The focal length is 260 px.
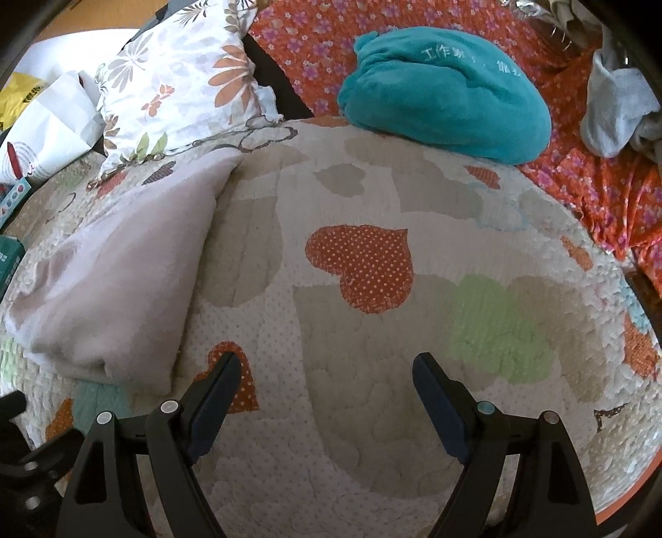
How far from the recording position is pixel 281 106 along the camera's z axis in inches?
17.73

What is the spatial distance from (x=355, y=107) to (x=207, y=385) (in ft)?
1.439

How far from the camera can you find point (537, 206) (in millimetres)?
254

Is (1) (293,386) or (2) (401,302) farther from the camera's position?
(2) (401,302)

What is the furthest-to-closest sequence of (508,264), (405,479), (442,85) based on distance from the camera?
(442,85)
(508,264)
(405,479)

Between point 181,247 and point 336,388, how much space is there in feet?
0.447

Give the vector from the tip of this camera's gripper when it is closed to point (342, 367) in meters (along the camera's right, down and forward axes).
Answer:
(0.008, 0.011, 0.010)

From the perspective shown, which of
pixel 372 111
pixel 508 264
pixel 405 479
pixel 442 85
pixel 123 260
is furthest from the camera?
pixel 372 111

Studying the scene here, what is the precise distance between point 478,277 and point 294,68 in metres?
0.536

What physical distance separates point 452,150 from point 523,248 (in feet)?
0.688

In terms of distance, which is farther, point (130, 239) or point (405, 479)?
point (130, 239)

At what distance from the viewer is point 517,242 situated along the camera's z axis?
210mm

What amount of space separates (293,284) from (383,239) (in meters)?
0.087

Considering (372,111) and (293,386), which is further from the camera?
(372,111)

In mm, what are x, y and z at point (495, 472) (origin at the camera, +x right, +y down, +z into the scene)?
(43, 48, 41)

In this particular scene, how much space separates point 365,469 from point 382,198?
0.239 metres

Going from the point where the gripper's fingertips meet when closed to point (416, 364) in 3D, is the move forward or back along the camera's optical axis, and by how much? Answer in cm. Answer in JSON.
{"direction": "back", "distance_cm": 2.1}

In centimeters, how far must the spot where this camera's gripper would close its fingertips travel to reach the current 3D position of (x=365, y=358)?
2.5

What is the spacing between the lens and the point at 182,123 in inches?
14.29

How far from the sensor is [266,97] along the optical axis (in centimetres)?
40.8

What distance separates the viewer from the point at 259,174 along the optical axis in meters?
0.283

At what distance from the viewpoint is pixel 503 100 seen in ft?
0.775

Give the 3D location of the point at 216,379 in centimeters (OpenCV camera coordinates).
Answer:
(-4.3, 3.7, 8.8)

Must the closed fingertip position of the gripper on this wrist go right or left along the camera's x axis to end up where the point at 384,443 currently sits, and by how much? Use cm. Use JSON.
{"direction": "right", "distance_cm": 2.8}

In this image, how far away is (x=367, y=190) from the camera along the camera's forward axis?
260 mm

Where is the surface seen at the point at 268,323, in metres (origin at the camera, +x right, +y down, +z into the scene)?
(-0.038, 0.025, 0.159)

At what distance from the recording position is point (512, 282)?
0.578 ft
